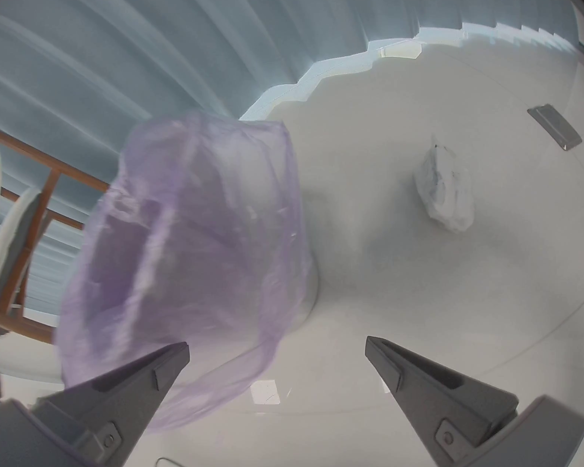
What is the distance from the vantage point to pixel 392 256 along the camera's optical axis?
0.245m

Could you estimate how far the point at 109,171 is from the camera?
22.11 inches

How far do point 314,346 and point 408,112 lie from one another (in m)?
0.461

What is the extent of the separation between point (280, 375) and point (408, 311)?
20.4 centimetres

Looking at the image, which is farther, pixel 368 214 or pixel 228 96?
pixel 228 96

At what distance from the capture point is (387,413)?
0.163 metres

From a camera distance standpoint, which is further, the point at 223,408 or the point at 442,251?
the point at 223,408

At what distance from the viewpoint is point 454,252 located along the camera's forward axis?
0.208 metres

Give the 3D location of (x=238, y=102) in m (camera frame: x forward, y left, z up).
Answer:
(0.526, 0.161, 0.411)

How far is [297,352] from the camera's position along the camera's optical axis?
0.815 feet

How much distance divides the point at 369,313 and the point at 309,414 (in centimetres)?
16.7

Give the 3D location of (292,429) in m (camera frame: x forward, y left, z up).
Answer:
(0.197, -0.006, -0.284)

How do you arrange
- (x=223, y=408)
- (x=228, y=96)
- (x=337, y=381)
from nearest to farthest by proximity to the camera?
1. (x=337, y=381)
2. (x=223, y=408)
3. (x=228, y=96)

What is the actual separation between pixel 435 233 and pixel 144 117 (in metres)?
0.758

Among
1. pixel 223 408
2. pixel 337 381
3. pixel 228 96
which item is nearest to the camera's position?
pixel 337 381

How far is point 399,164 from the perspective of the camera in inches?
11.53

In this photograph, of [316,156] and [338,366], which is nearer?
[338,366]

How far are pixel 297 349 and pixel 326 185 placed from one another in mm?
274

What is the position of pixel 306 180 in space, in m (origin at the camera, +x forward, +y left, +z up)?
(0.370, -0.029, 0.103)

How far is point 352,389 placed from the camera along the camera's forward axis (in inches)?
7.70

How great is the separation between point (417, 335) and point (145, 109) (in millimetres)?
798

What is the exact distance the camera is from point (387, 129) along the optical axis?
0.330 m

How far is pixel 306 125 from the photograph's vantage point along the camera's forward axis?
444 millimetres
